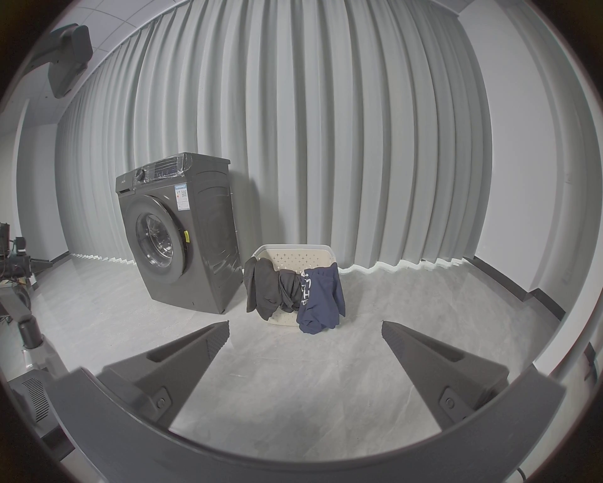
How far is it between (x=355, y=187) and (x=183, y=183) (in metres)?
0.997

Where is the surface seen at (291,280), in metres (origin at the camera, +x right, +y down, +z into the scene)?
(-0.041, 0.153, 0.633)

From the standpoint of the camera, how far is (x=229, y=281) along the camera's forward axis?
3.086ft

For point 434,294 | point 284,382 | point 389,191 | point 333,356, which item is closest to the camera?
point 284,382

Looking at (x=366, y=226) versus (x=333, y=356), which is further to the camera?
(x=366, y=226)

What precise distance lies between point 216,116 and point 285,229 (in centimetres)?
99.3

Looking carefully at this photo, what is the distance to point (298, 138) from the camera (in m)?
0.946

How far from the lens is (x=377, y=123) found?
889 millimetres

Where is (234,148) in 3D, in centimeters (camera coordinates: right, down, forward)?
(-45.8, -63.1, 97.6)

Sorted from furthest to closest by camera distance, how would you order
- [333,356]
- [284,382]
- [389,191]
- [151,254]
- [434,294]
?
1. [389,191]
2. [434,294]
3. [151,254]
4. [333,356]
5. [284,382]

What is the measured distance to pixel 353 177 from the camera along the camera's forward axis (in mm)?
1025

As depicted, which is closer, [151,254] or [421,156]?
[151,254]

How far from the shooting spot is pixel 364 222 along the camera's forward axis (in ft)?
3.836

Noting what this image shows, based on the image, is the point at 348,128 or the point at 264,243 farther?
the point at 264,243

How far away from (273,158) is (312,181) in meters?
0.317

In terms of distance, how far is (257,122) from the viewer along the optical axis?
903 millimetres

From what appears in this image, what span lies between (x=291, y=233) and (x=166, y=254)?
0.835 m

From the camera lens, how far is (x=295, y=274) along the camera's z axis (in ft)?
2.117

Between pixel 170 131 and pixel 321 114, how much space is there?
1164 mm

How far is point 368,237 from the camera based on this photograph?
1178 mm

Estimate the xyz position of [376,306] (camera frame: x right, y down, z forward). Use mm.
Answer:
(442, 385, 878)

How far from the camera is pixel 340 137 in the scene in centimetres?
97.3

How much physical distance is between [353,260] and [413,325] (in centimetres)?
67.6
